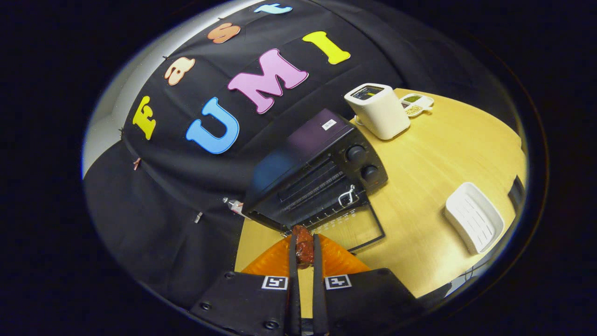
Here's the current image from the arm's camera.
> I'm trying to figure out if the point seen at column 379, row 111 or the wooden table seen at column 433, row 186 is closer to the camera. Which? Reply in plain English.
I'd say the wooden table.
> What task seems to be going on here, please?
Moving food into or out of a toaster oven
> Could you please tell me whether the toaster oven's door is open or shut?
Open
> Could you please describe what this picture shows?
A gripper holds a reddish-brown item in front of a black toaster oven on a wooden table, with a white appliance and a white tray nearby and colorful letters on a black cloth behind.
